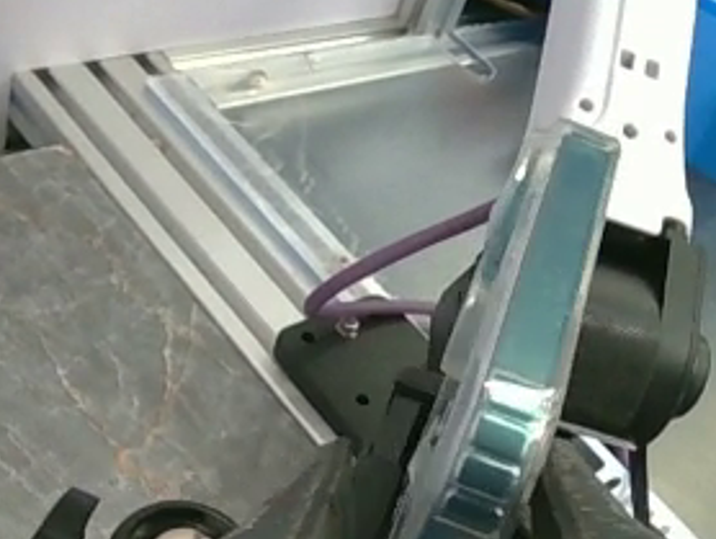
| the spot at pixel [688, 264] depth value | 34.3 cm |
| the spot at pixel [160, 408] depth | 42.2 cm |
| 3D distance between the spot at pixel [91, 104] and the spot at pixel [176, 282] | 13.2 cm |
